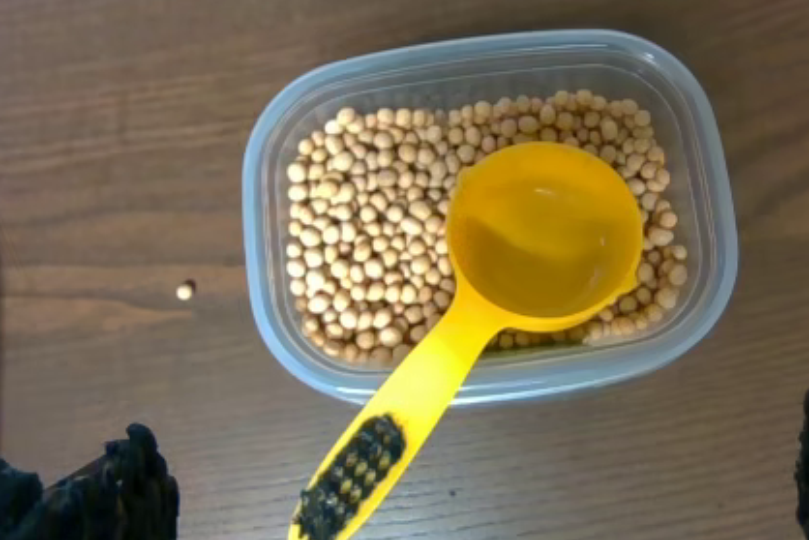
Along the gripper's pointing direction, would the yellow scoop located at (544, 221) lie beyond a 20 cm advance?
no
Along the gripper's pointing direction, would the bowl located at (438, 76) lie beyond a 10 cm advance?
yes
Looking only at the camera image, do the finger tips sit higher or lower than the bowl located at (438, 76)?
In the camera image, the finger tips appear lower than the bowl located at (438, 76).
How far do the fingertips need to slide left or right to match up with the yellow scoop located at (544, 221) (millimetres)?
27 mm to the right, more or less.
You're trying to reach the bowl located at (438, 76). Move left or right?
Left!
